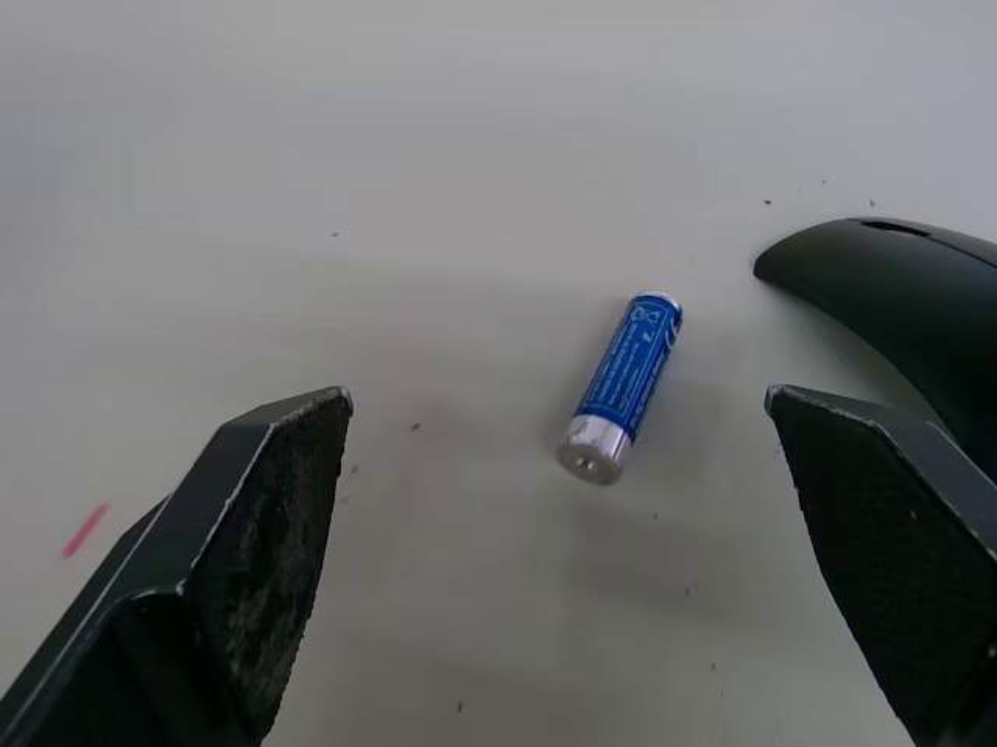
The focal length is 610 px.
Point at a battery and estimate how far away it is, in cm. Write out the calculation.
Position in the image: (622, 385)
Opposite edges: (594, 373), (649, 398)
Size in pixels = √((649 - 594)² + (398 - 373)²) = 60 px
Actual size ≈ 1.3 cm
Depth = focal length × actual size / size in pixels = 610 × 1.3 / 60 = 13.2 cm
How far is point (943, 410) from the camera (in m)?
0.122
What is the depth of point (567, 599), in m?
0.113
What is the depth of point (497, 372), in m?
0.147
